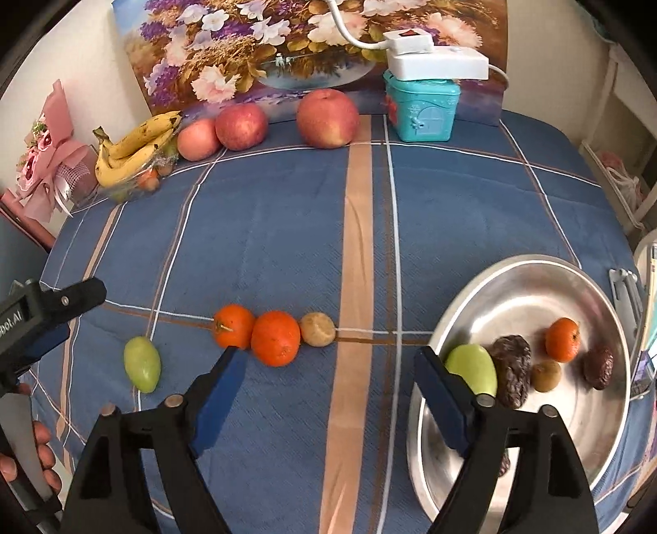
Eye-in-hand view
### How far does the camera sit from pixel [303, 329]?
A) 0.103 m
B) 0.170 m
B

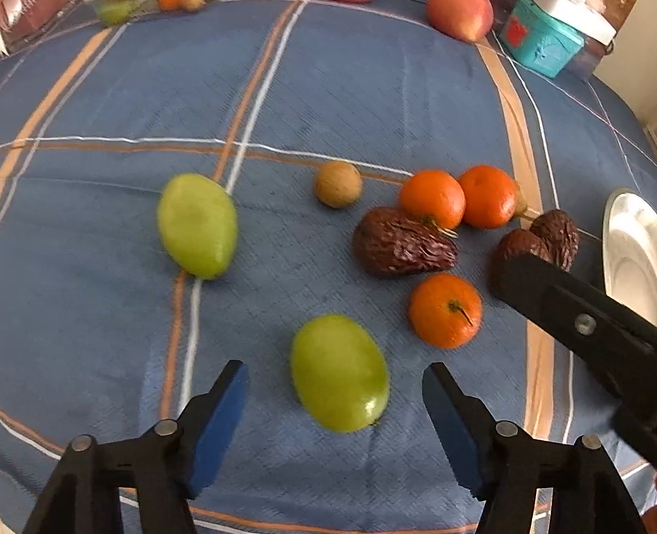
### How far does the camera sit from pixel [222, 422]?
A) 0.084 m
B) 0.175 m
A

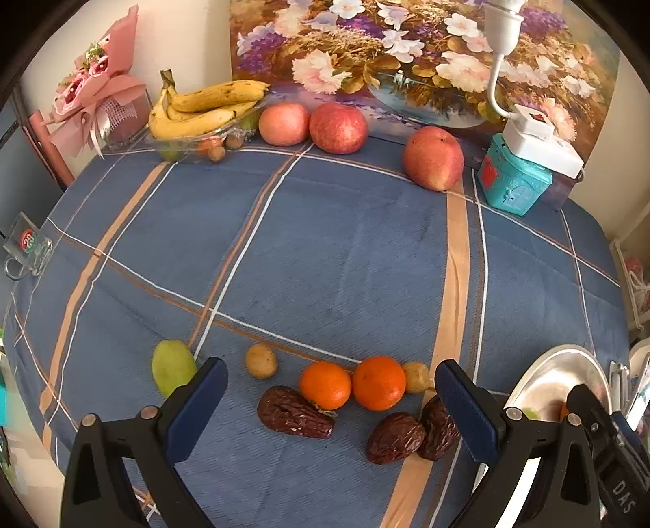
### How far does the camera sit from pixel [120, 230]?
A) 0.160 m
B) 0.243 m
B

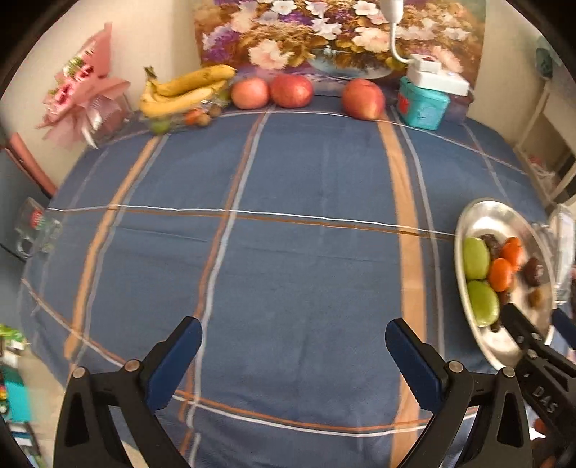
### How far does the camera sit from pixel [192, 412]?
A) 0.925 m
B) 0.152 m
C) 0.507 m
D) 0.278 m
B

